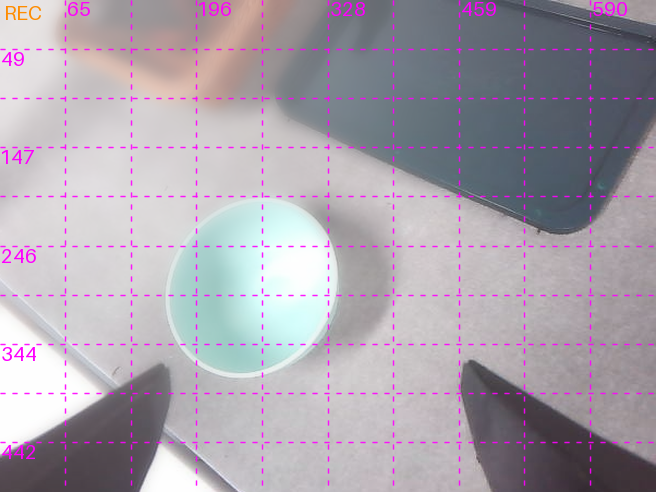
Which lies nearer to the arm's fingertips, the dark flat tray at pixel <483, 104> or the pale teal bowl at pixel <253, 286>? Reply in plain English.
Comparing the dark flat tray at pixel <483, 104> with the pale teal bowl at pixel <253, 286>, the fingertips are nearer to the pale teal bowl.
